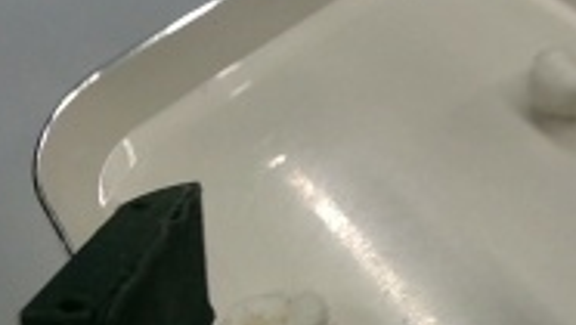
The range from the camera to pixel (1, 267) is 176 mm.
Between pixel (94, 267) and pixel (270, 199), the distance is 92 mm.
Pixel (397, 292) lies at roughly 144 mm from the camera.
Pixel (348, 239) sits 155 mm from the camera.
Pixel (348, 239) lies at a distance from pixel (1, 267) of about 88 mm.
